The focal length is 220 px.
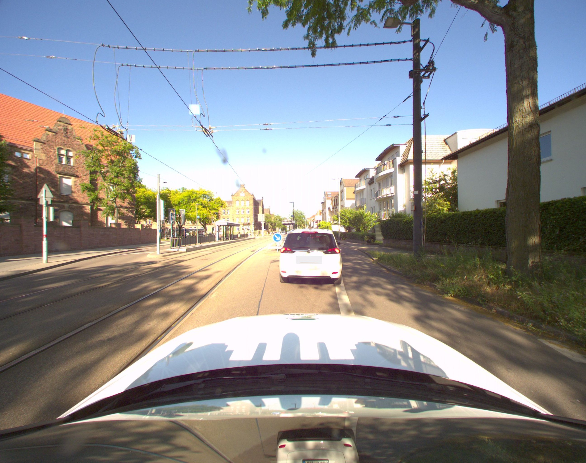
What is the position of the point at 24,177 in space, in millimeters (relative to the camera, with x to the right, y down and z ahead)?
(-34495, -6560, 27784)

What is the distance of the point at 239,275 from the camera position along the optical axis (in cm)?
772

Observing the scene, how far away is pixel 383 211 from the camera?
28.7 metres

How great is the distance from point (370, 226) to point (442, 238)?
16.7m

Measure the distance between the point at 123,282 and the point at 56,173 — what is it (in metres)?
36.5

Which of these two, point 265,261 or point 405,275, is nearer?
point 405,275

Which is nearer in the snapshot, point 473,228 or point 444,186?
point 473,228

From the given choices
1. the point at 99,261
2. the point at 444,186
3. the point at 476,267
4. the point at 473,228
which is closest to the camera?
the point at 476,267

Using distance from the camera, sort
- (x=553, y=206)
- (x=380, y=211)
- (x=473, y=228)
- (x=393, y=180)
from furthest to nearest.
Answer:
(x=380, y=211)
(x=393, y=180)
(x=473, y=228)
(x=553, y=206)

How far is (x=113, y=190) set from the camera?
101 ft

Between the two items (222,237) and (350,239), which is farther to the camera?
(222,237)

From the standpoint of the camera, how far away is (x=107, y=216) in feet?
109

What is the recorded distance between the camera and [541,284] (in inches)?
159

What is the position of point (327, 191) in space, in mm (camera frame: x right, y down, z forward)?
(9754, -12044, 69266)

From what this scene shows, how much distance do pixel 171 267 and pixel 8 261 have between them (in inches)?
398

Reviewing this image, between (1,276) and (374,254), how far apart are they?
16.2 meters

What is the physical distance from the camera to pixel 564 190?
10.4 meters

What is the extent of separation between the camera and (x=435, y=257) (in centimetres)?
726

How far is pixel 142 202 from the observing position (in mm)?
54079

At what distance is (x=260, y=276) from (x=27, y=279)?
8.44 meters

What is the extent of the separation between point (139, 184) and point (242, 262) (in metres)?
31.7

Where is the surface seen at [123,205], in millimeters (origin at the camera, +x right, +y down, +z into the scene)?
(-29392, -4063, 37132)

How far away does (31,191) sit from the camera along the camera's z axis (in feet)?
92.7
